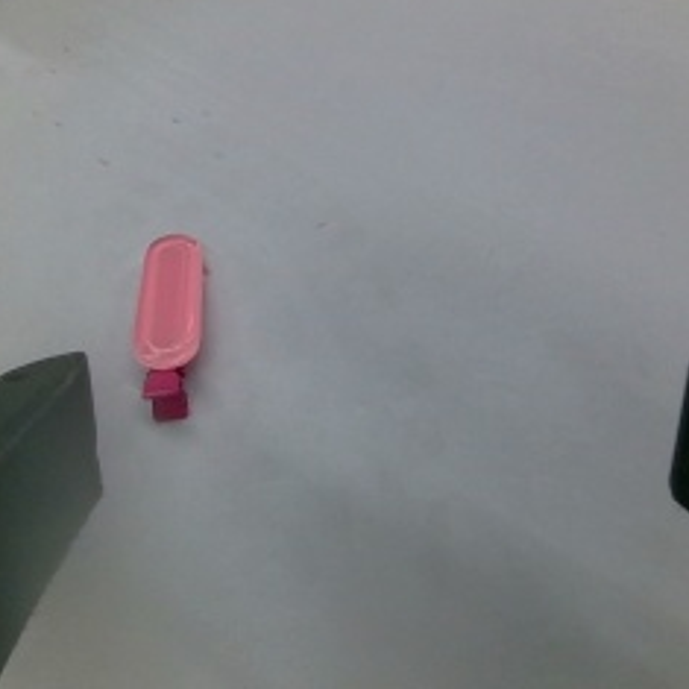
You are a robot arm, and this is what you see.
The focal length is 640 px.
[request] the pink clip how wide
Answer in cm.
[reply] 1.5
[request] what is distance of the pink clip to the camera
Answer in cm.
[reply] 15.9
